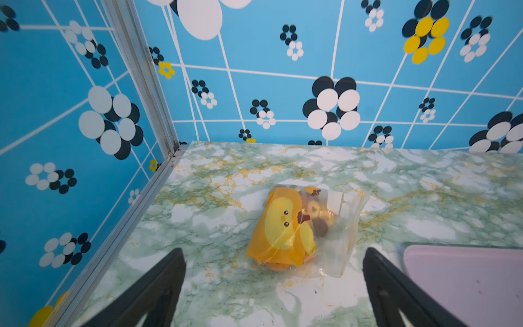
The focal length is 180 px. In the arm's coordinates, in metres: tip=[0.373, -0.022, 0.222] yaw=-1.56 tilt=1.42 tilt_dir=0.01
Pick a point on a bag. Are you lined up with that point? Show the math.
Bag: pixel (297, 227)
Where the gripper would land if lowered vertically: below the picture
Error right in the picture: about 0.047 m
Error up in the picture: about 0.132 m
Picture right, in the arm's axes = (cos(yaw), sin(yaw)) = (cos(-1.56), sin(-1.56)) = (0.011, -1.000)
Picture up, in the arm's axes = (-sin(yaw), cos(yaw)) = (1.000, 0.011)
Move = error right * picture right + error up * picture up = 0.047 * (0.011, -1.000) + 0.132 * (1.000, 0.011) = (0.133, -0.046) m
Target = tip + move = (0.373, -0.022) + (0.133, -0.046) = (0.506, -0.068) m
Length of the move = sqrt(0.133^2 + (-0.046)^2) = 0.141 m
Lined up (within 0.02 m)? 0.141 >= 0.02, so no
